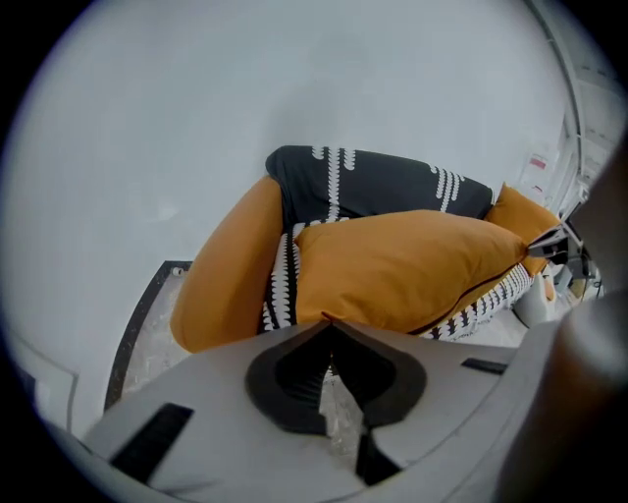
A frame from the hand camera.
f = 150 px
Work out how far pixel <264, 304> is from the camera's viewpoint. Roughly 0.307 m.
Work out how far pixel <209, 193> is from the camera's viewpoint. Roughly 0.566 m.
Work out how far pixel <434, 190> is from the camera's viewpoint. Roughly 0.623 m.
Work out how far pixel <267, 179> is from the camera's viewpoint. Roughly 0.495 m.
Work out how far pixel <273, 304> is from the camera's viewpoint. Roughly 0.306 m.
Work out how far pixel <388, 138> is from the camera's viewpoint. Roughly 0.526 m.
